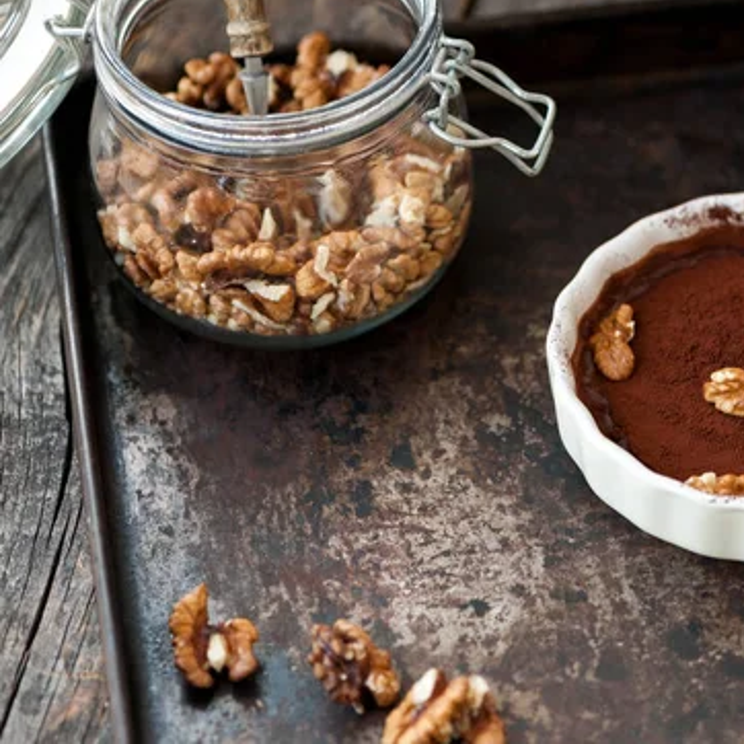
measured depth of the scattered walnut @ (210, 642)	66.5cm
longest extent of the scattered walnut @ (210, 642)	2.7cm
